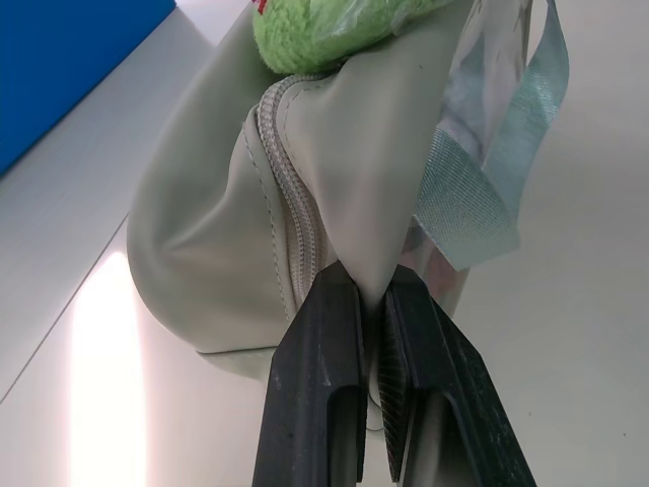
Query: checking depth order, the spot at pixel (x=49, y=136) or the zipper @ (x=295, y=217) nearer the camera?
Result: the zipper @ (x=295, y=217)
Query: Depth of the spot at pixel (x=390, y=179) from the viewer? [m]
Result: 0.077 metres
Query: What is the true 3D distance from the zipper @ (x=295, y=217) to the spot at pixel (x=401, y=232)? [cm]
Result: 3.0 centimetres
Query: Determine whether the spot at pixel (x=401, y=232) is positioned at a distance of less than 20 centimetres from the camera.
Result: yes
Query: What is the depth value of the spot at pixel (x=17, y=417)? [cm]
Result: 24.0 centimetres
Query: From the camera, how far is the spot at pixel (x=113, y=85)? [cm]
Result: 41.4 centimetres
